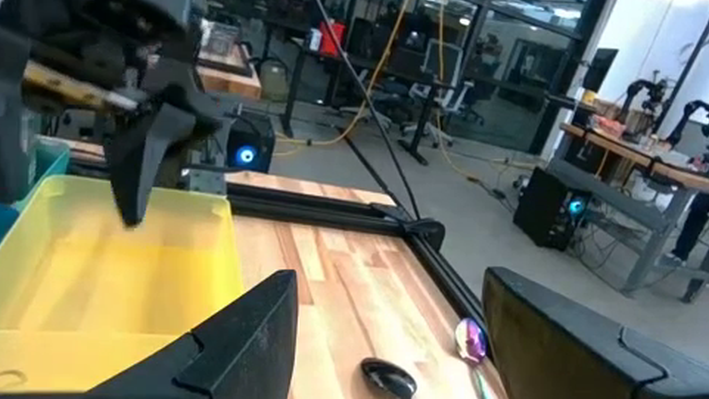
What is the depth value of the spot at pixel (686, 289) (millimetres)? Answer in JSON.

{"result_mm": 3486}

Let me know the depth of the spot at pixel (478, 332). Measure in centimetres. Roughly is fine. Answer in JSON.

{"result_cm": 53}

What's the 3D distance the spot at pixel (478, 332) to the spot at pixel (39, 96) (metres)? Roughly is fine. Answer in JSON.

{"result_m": 0.46}

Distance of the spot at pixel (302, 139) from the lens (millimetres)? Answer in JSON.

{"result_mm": 4185}

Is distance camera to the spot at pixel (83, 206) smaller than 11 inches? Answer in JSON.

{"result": false}

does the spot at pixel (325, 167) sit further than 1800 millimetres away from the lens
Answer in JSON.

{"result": true}

